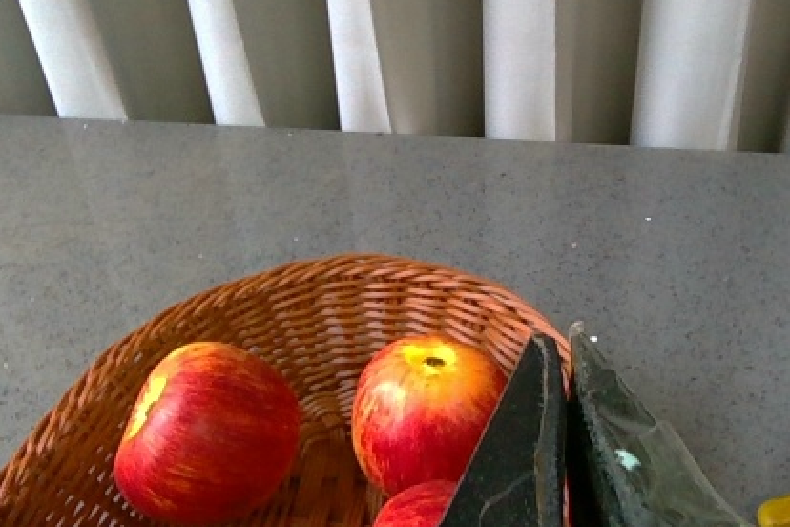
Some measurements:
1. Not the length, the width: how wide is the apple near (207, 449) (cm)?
7 centimetres.
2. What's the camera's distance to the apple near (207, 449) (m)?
0.29 metres.
